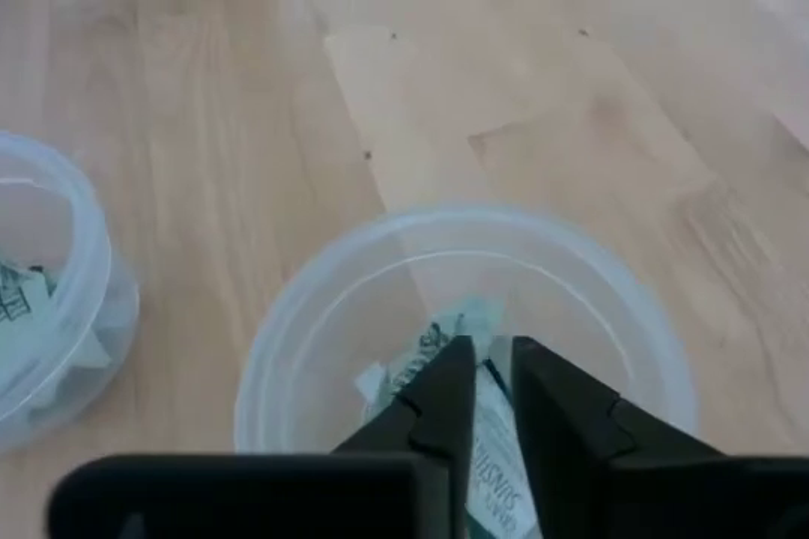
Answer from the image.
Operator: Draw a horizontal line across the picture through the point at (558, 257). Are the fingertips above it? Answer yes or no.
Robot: No
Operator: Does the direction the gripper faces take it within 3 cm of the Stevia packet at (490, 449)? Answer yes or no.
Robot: No
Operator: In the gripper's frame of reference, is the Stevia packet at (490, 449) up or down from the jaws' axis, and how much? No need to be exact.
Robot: 4 cm down
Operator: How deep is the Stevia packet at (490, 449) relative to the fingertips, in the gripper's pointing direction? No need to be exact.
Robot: 2 cm
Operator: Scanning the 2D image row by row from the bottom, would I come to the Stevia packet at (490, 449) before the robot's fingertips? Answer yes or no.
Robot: Yes
